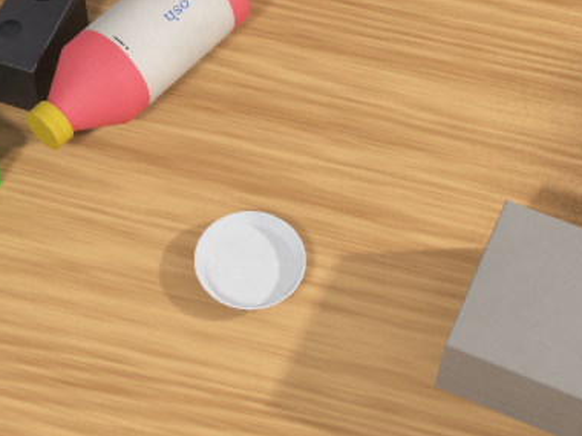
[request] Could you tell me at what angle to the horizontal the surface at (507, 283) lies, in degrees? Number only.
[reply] 0
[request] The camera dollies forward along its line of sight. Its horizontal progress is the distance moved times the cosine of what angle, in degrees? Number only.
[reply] 60
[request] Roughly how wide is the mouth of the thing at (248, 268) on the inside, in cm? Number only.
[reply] 7
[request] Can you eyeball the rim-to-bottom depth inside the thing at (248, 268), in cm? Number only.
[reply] 1
